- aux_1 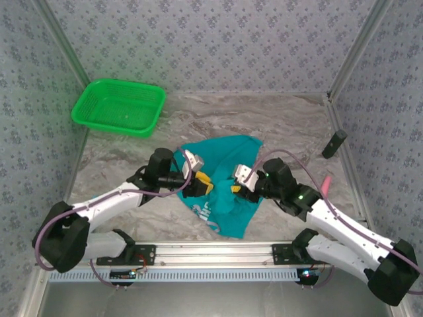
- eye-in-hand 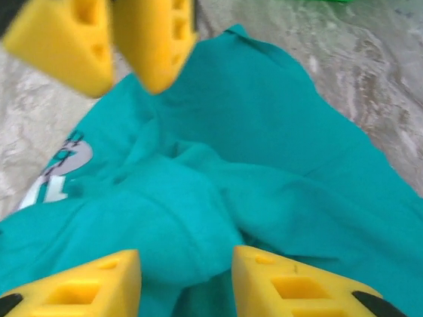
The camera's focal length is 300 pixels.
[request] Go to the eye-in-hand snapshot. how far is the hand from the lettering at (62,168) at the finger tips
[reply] 193 mm
